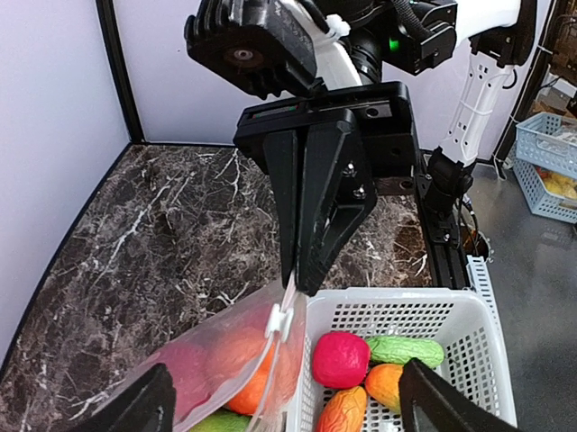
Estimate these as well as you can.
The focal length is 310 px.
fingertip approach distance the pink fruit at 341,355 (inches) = 7
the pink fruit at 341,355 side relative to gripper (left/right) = right
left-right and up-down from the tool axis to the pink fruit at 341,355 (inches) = right by 3; down by 8
